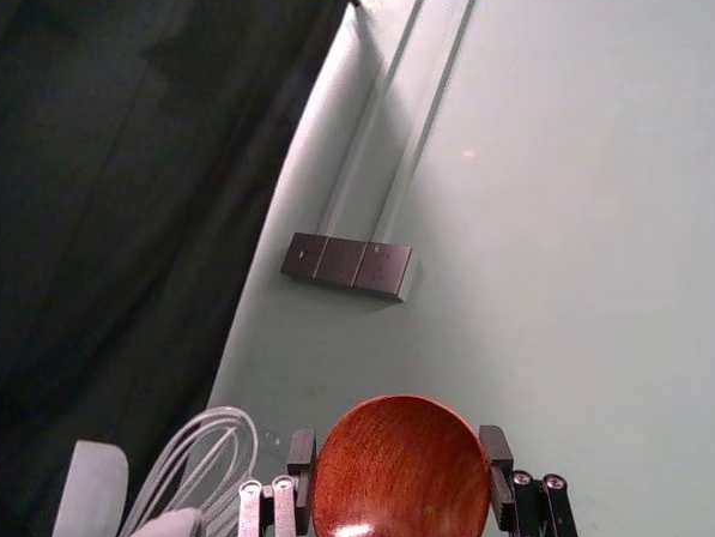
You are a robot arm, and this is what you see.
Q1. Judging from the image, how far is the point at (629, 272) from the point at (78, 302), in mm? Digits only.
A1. 848

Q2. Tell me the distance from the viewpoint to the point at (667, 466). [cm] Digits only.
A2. 55.6

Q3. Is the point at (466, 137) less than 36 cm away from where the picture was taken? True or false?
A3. false

